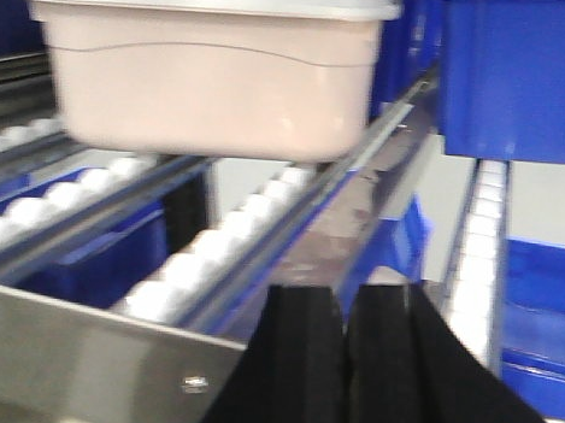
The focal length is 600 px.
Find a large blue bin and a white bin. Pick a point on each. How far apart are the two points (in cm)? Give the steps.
Large blue bin: pixel (405, 51), depth ≈ 77.0 cm
White bin: pixel (241, 68), depth ≈ 49.9 cm
Offset across the image ≈ 17.9 cm
Depth offset = 77.0 − 49.9 = 27.1 cm
Total distance = √(offset across the image² + depth offset²) = √(17.9² + 27.1²) = 32.5 cm
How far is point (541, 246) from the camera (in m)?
1.157
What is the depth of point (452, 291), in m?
0.368
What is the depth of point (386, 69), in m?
0.711
